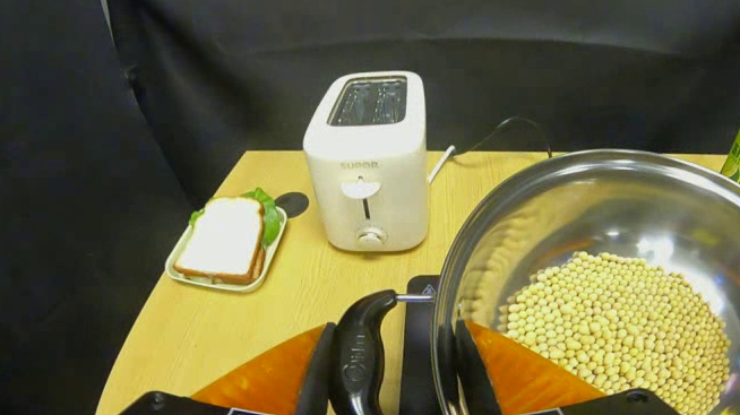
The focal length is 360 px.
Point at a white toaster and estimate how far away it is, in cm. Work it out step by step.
Position in the image: (368, 163)
Edges: (308, 166), (426, 159)
Size in pixels = √((426 - 308)² + (166 - 159)²) = 118 px
True size ≈ 11.6 cm
Distance = focal length × true size / size in pixels = 360 × 11.6 / 118 = 35.4 cm
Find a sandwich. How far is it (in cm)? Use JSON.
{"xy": [226, 242], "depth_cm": 39.1}
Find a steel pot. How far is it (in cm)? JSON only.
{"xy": [648, 208], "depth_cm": 22.6}
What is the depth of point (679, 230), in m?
0.22
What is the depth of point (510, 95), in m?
0.62
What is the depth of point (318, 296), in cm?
36.0
